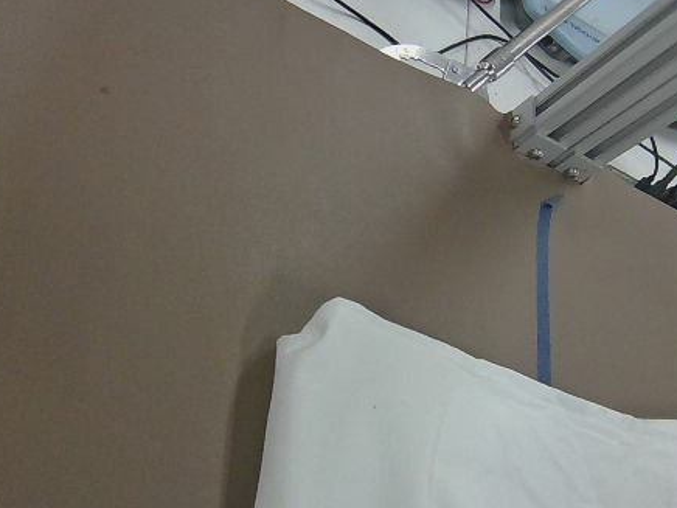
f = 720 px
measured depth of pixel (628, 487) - 0.412 metres
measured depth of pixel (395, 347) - 0.370 metres
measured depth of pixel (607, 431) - 0.422 metres
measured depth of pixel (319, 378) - 0.340 metres
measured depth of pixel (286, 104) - 0.401 metres
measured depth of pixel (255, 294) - 0.343 metres
